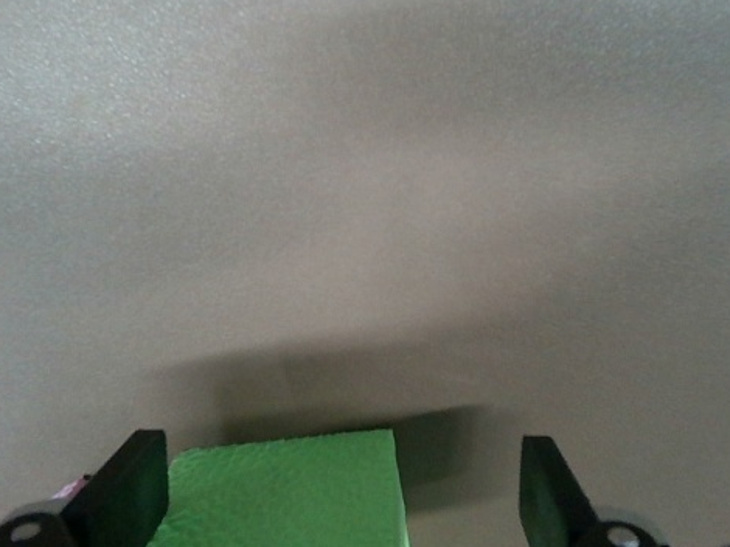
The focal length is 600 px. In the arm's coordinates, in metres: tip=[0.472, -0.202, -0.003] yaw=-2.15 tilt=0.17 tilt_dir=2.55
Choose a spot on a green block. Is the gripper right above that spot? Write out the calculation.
Green block: at (292, 519)
Where the gripper would land: (345, 456)
Error right in the picture ≈ -0.009 m
Error up in the picture ≈ 0.008 m (measured in the arm's xy plane; from this camera angle, the point appears below the landing spot)
Picture right, in the arm's axes = (cos(yaw), sin(yaw)) = (cos(-2.15), sin(-2.15)) = (-0.547, -0.837)
Picture up, in the arm's axes = (-sin(yaw), cos(yaw)) = (0.837, -0.547)
Move = error right · picture right + error up · picture up = -0.009 · (-0.547, -0.837) + 0.008 · (0.837, -0.547) = (0.012, 0.003) m
Goal = tip + move = (0.472, -0.202) + (0.012, 0.003) = (0.484, -0.199) m
Distance to move = √(0.012² + 0.003²) = 0.012 m
Lined up (within 0.02 m)? 0.012 < 0.02, so yes
